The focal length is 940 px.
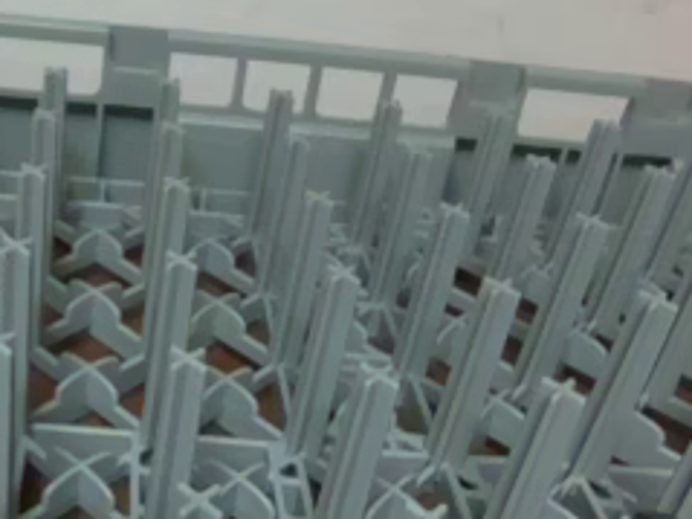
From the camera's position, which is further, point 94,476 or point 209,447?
point 209,447

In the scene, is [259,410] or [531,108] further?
[531,108]

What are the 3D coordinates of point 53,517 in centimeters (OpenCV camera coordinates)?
(-9.7, 8.6, 30.1)

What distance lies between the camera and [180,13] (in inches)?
22.07

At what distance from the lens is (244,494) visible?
1.042 feet

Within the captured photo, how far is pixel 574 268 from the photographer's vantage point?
1.299ft

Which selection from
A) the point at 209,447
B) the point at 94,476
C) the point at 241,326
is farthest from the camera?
the point at 241,326

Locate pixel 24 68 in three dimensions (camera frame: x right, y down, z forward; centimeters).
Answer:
(-17.1, -10.3, 47.9)

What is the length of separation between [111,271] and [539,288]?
0.681ft

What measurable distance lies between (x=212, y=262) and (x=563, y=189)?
0.669ft

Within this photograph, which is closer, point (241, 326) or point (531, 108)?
point (241, 326)

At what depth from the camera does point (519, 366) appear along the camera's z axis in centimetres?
42.0

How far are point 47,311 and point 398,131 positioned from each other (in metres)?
0.20

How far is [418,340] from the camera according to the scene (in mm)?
401

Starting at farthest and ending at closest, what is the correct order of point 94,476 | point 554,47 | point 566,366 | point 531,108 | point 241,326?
point 554,47 → point 531,108 → point 566,366 → point 241,326 → point 94,476

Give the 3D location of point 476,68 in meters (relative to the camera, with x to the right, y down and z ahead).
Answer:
(0.065, -0.100, 0.517)

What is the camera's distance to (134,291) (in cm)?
41.4

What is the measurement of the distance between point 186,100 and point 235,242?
3.49 inches

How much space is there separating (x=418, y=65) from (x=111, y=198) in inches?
6.82

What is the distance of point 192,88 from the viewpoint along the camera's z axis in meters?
0.51

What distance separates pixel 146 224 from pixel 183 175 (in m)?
0.04

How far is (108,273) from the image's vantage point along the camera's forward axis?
1.428ft

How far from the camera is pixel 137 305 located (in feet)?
1.36
